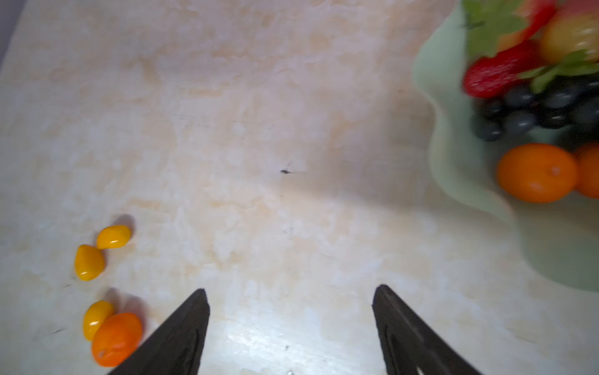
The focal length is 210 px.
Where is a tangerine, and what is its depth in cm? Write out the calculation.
Pixel: (537, 168)
Endpoints: (537, 143), (537, 202)
Apparent size = 202 - 143 = 59 px
True size ≈ 4.1 cm
Depth = focal length × true size / apparent size = 210 × 4.1 / 59 = 14.6 cm
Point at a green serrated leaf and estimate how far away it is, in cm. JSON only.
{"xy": [527, 74], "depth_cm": 15.5}
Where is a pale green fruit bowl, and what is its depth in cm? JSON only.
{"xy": [466, 154], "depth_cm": 18.8}
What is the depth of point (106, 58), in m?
0.312
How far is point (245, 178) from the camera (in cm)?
23.5
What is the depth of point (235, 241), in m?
0.226
